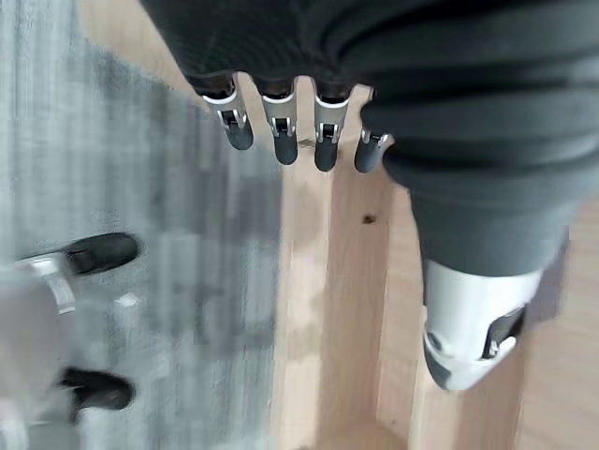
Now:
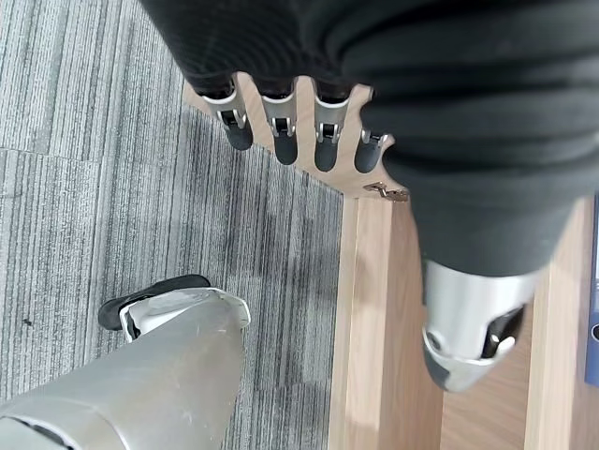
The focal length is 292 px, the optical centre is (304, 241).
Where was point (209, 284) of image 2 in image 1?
[138, 245]
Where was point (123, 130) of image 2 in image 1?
[19, 72]
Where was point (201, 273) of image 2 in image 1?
[126, 230]
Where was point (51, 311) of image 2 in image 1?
out of view
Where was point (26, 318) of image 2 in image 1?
out of view
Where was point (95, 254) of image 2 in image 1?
[2, 211]
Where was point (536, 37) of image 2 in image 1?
on the gripper
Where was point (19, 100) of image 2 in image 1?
out of view
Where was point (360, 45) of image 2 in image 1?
on the gripper
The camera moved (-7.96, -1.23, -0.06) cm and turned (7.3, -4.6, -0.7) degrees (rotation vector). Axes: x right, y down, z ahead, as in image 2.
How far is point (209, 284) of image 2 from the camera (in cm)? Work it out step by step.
Match in image 1: (138, 245)
Lens distortion: small
With the camera's turn undone = (138, 245) rotated by (-7.3, 4.6, 0.7) degrees = (166, 280)
Shift in x = 166 - 209 = -43 px
Pixels from centre = 166 - 304 = -138 px
Depth = (focal length * move right - pixels from centre * move ahead) / shift = (292 * (-7.96) - (-138) * (-0.06)) / (-43) = (-2324.32 - 8.28) / (-43) = -2332.6 / (-43) = 54.2 cm
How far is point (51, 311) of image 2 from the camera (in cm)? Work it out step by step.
Match in image 1: out of view, so can't triangulate
Estimated depth ≈ 45.8 cm
